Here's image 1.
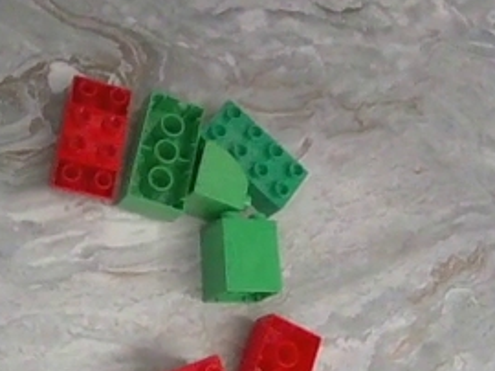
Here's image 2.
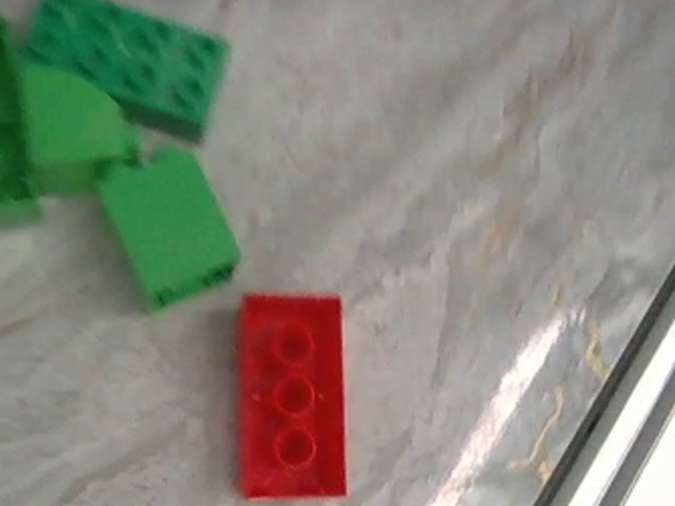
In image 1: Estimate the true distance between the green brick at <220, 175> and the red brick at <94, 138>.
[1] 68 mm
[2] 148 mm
1
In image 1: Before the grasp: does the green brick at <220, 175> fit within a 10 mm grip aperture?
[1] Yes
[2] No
2
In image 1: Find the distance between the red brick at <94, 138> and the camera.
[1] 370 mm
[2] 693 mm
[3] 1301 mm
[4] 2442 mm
1
